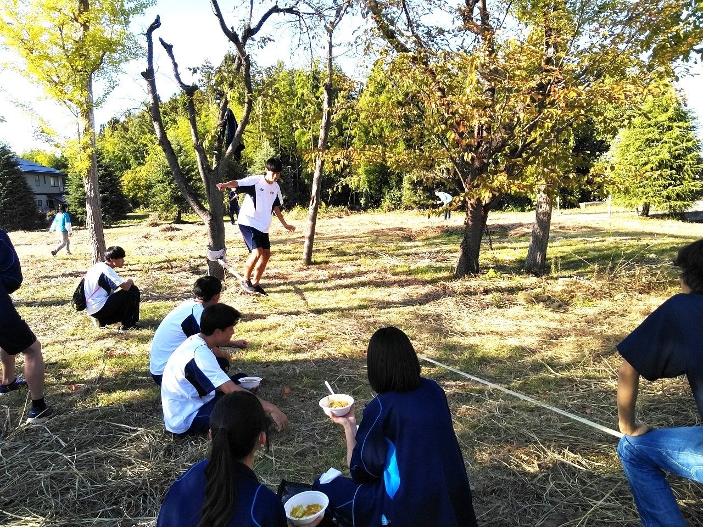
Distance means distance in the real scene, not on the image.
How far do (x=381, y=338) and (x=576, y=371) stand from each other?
320 cm

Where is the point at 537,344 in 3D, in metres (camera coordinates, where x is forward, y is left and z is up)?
(5.26, -2.09, -0.91)

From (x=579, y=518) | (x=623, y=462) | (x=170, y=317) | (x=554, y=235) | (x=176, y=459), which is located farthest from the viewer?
(x=554, y=235)

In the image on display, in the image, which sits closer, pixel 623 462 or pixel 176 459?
pixel 623 462

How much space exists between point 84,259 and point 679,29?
1319 cm

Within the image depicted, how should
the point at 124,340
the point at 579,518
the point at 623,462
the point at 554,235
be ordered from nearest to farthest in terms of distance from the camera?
the point at 623,462
the point at 579,518
the point at 124,340
the point at 554,235

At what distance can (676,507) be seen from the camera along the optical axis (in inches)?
81.5

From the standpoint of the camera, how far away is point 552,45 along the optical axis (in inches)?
283

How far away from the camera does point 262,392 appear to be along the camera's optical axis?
4.26 m

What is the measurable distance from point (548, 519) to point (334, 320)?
12.8ft

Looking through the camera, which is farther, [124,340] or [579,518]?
[124,340]

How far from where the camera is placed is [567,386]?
4219mm

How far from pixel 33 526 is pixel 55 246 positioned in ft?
47.6

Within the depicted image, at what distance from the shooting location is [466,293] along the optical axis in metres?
7.41

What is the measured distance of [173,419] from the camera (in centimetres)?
337

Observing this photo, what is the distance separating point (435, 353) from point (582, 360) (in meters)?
1.48

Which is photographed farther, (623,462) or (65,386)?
(65,386)

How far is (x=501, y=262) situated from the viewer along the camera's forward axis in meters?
9.77

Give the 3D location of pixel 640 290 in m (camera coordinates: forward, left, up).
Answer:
(7.09, -4.38, -0.40)

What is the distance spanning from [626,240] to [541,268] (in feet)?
15.0

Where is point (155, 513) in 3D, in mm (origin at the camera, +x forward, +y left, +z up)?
(2775, 1161, -1483)

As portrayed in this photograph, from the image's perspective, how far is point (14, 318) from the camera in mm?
3652

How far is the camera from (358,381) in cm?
447
